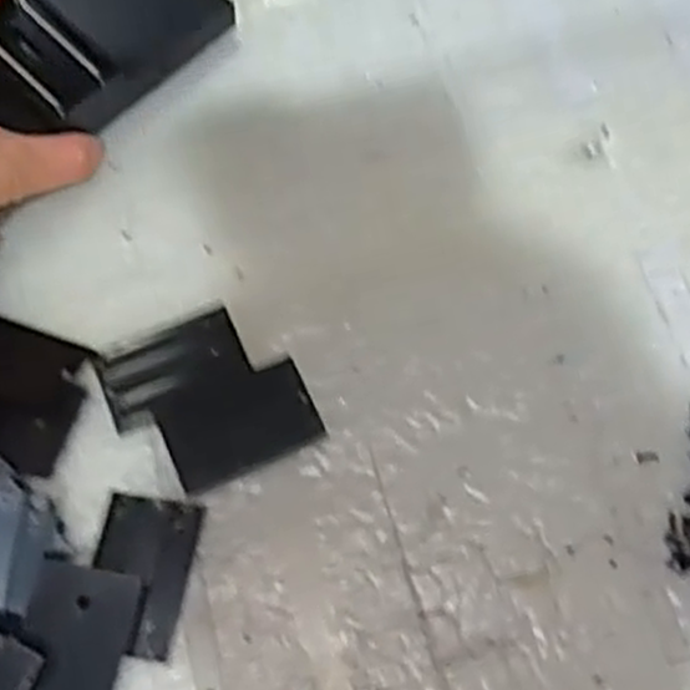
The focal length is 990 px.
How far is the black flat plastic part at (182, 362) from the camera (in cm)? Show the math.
Opposite edges: (105, 400), (240, 338)
Physical size: about 5.7 cm
Size in the image = sqrt((240 - 105)^2 + (400 - 338)^2) = 149 px
Depth = focal length * physical size / size in the image = 990 * 5.7 / 149 = 37.9 cm
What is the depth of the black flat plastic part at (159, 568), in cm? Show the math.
Opposite edges: (180, 501), (139, 659)
Physical size: about 5.7 cm
Size in the image = sqrt((180 - 139)^2 + (659 - 501)^2) = 163 px
Depth = focal length * physical size / size in the image = 990 * 5.7 / 163 = 34.6 cm
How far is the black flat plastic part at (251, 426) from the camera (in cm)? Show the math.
Opposite edges: (167, 452), (308, 391)
Physical size: about 5.7 cm
Size in the image = sqrt((308 - 167)^2 + (452 - 391)^2) = 154 px
Depth = focal length * physical size / size in the image = 990 * 5.7 / 154 = 36.6 cm
